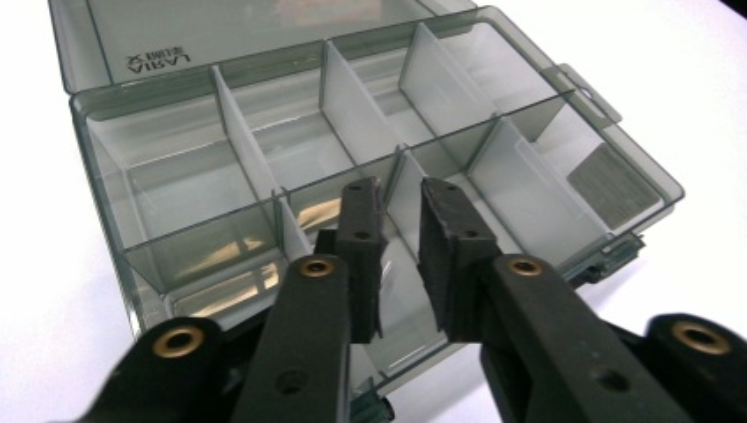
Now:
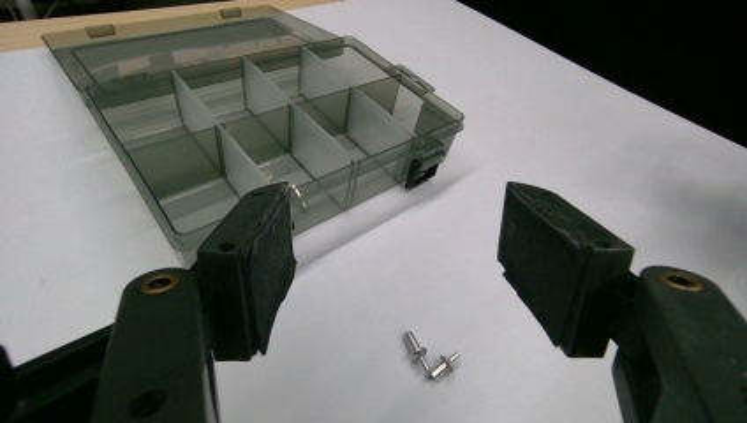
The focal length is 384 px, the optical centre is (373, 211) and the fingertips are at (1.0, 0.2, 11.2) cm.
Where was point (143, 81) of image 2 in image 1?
[172, 72]
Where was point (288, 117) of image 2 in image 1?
[391, 164]
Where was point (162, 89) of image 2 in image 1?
[197, 91]
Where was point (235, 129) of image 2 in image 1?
[305, 192]
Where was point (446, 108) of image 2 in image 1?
[650, 169]
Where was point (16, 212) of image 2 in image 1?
out of view
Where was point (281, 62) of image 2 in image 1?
[383, 45]
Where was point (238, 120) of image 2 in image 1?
[313, 182]
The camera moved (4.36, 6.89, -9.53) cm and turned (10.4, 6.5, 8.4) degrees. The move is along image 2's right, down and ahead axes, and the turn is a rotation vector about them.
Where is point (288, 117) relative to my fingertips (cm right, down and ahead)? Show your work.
Match in image 1: (391, 164)
Lens distortion: small
Corrected for the turn = (391, 164) rotated by (-10.4, -6.5, -8.4) degrees = (346, 235)
Parallax in y = 235 - 117 = 118 px
Pixels from centre = 235 - 211 = 24 px
Depth = (focal length * move down - pixels from centre * move ahead) / parallax = (384 * 6.89 - 24 * (-9.53)) / 118 = (2645.76 - (-228.72)) / 118 = 2874.48 / 118 = 24.4 cm
Right of the camera = (x - centre x) * depth / focal length = (288 - 373) * 24.4 / 384 = -5.4 cm
Down from the camera = (y - centre y) * depth / focal length = (117 - 211) * 24.4 / 384 = -6.0 cm
From the fingertips = (right, down, depth) - fingertips = (-5.4, -6.0, 24.4) - (1.0, 0.2, 11.2) = (-6.4, -6.2, 13.2) cm
Between the fingers? no
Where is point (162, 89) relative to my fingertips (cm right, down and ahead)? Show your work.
Match in image 1: (197, 91)
Lens distortion: small
Corrected for the turn = (197, 91) rotated by (-10.4, -6.5, -8.4) degrees = (137, 189)
Parallax in y = 189 - 89 = 100 px
Pixels from centre = 189 - 211 = -22 px
Depth = (focal length * move down - pixels from centre * move ahead) / parallax = (384 * 6.89 - (-22) * (-9.53)) / 100 = (2645.76 - 209.66) / 100 = 2436.1 / 100 = 24.4 cm
Right of the camera ~ -13.5 cm
Down from the camera ~ -7.9 cm
From the fingertips = (right, down, depth) - fingertips = (-13.5, -7.9, 24.4) - (1.0, 0.2, 11.2) = (-14.5, -8.1, 13.2) cm
Between the fingers? no
